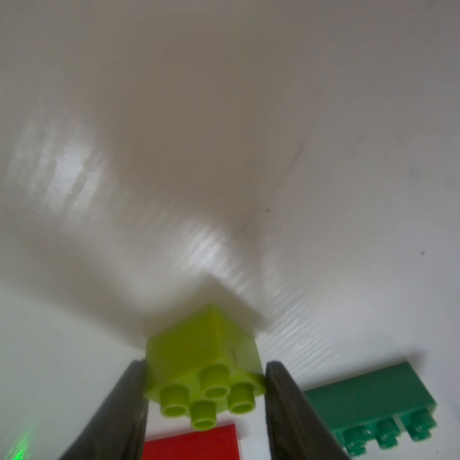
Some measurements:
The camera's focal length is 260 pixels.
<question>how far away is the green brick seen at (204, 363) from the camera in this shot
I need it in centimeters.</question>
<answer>7.8</answer>
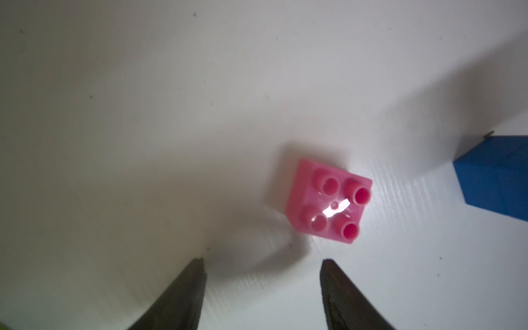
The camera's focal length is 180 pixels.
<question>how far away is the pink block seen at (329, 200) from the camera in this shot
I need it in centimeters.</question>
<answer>8.6</answer>
